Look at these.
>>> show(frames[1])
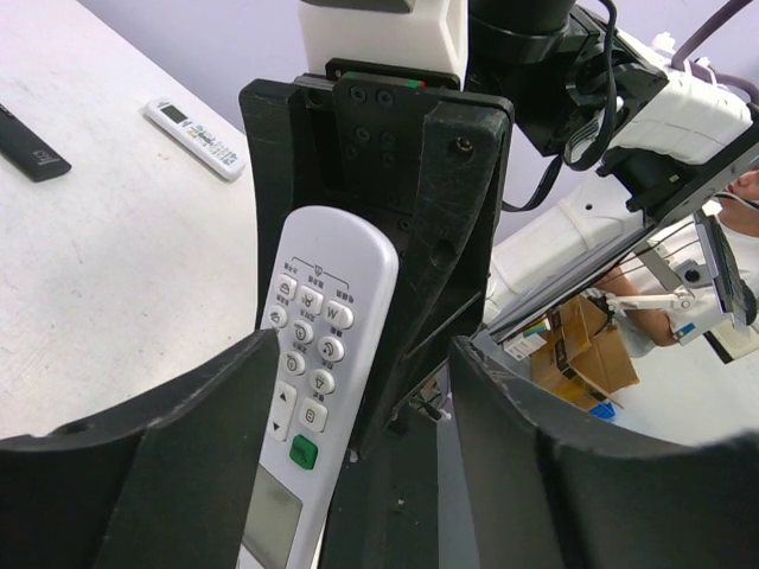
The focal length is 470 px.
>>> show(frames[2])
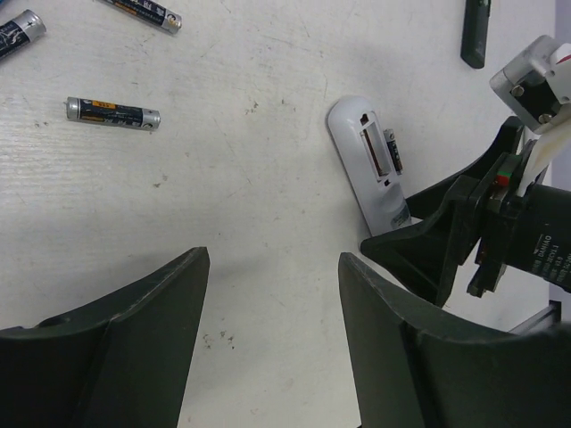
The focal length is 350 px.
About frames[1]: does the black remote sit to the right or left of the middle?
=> left
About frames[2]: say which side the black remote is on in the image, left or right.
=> right
